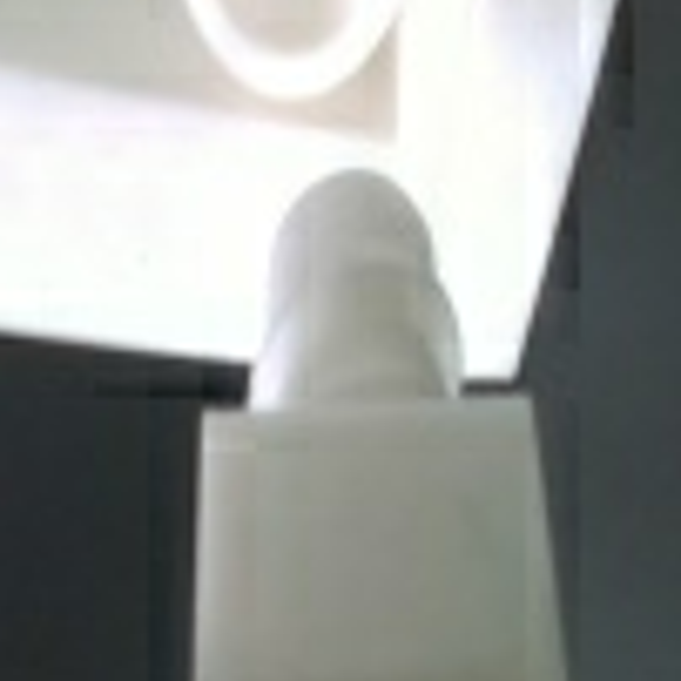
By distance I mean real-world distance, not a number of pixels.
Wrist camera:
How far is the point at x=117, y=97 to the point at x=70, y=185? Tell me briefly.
About 0.011 metres, straight-line.

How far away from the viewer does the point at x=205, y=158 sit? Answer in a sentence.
I'd say 0.155 metres.

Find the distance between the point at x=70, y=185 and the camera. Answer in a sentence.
Its depth is about 0.153 metres.

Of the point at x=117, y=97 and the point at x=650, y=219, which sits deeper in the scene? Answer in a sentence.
The point at x=650, y=219 is the more distant one.

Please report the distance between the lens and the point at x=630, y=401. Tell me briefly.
Estimated at 0.223 metres.

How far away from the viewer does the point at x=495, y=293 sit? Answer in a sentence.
It's roughly 0.172 metres from the lens.

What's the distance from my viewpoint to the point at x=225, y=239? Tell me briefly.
Close to 0.161 metres.

